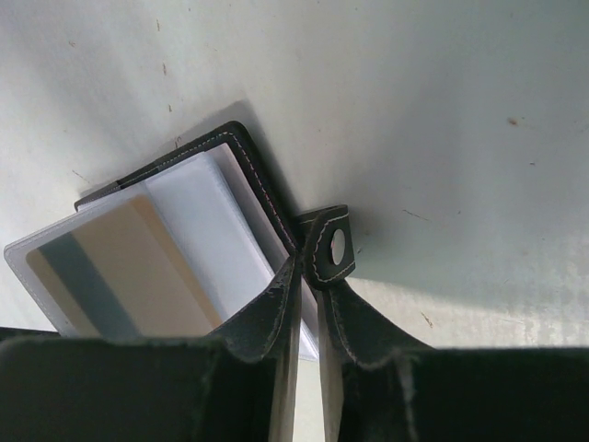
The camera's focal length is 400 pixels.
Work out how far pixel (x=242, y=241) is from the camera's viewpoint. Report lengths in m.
~0.157 metres
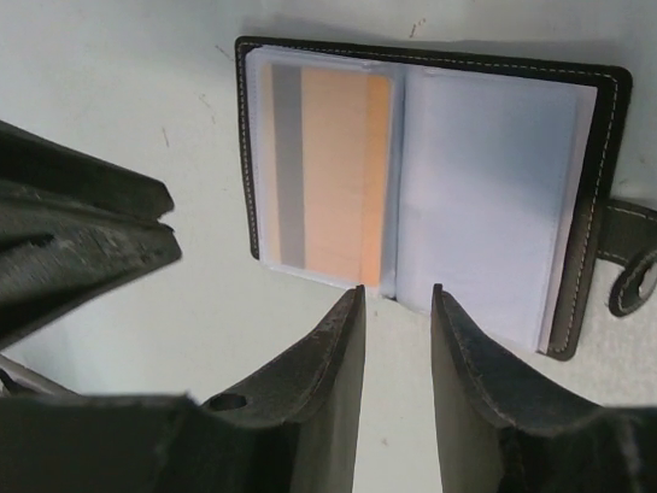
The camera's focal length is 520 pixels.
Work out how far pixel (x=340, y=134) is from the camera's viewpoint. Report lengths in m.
~0.199 metres
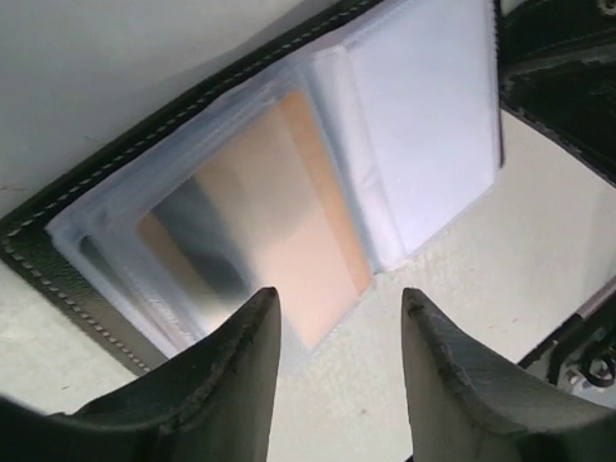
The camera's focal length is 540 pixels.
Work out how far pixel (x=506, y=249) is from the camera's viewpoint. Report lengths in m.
~0.272 metres
